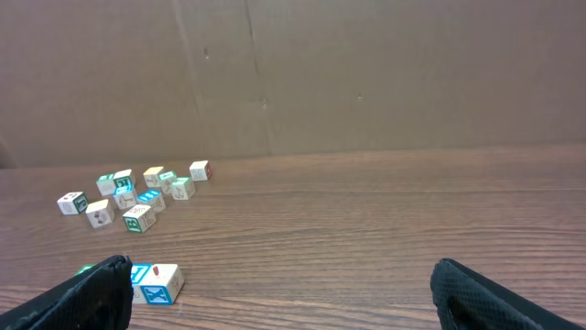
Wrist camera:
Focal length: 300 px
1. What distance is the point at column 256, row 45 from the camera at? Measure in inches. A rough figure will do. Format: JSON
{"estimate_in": 22}
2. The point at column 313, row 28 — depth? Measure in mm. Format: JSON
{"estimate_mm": 537}
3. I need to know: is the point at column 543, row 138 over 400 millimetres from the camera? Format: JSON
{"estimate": true}
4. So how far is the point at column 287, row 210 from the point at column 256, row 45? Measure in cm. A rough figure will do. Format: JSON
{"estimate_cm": 32}
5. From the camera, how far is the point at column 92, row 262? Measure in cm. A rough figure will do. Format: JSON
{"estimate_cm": 40}
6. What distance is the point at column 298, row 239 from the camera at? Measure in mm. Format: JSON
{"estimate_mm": 393}
